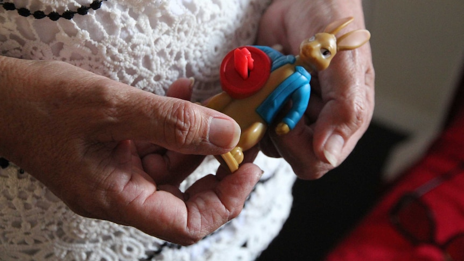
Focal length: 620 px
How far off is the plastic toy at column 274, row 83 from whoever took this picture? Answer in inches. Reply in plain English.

The range from the camera to the plastic toy at column 274, row 83 is 7.6 inches.

